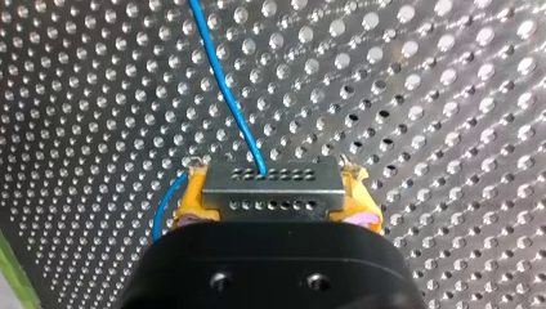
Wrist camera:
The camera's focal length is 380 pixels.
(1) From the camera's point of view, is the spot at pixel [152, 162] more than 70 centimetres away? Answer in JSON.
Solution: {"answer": false}
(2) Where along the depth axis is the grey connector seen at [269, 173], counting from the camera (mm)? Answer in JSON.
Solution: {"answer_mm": 125}
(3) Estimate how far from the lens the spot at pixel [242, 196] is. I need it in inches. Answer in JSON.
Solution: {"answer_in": 4.6}
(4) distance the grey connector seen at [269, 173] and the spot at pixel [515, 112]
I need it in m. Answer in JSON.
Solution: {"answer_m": 0.180}
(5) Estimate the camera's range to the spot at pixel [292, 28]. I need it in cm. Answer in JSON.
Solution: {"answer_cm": 24.5}
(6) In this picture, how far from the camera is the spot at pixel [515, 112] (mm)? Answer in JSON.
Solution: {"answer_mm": 228}
